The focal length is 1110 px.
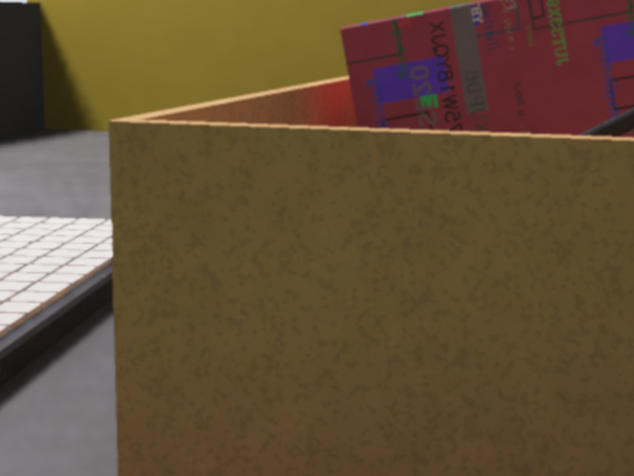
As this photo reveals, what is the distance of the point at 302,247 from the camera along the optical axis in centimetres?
27.2

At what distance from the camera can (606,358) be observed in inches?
10.10

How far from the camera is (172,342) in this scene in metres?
0.286

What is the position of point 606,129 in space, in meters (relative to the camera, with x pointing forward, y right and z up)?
(0.326, 0.086, 0.032)

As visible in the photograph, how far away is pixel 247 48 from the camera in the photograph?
53.17 inches

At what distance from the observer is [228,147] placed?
0.272m

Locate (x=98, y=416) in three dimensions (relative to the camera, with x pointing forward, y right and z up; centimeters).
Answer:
(42.0, -8.0, -6.5)

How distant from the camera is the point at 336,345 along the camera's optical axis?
0.899 ft

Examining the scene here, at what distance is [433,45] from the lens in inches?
16.52

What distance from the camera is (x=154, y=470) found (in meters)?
0.294

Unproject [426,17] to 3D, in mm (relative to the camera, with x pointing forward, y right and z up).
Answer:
(419, 41, 84)

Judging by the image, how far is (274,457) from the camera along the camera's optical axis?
284 mm
